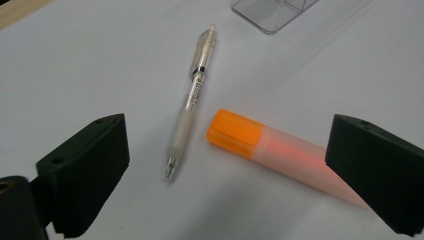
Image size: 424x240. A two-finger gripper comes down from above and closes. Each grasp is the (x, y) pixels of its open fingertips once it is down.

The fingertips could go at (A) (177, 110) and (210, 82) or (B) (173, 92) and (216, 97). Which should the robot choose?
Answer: B

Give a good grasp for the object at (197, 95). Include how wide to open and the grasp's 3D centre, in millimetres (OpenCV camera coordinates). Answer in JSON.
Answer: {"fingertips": [[176, 89], [215, 93]], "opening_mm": 34, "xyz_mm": [-14, -24, 185]}

